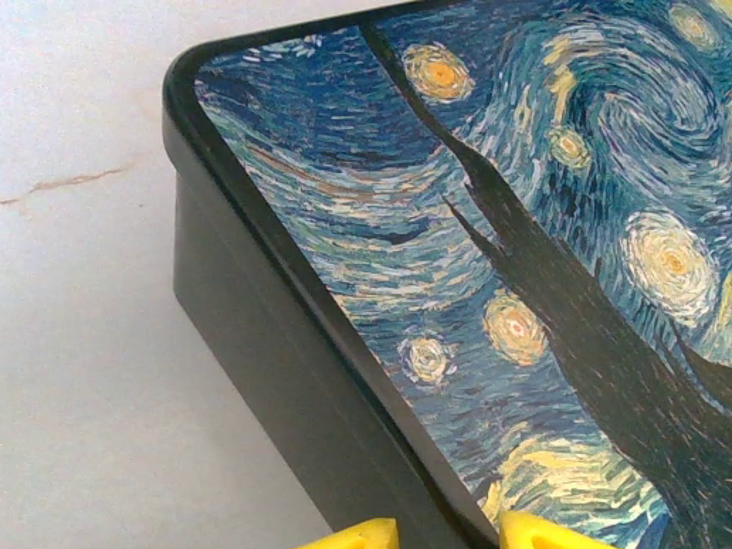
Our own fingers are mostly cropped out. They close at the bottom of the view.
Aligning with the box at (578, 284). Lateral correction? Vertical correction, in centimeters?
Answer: right: 2.9, up: 2.9
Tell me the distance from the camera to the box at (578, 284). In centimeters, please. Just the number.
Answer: 12.1
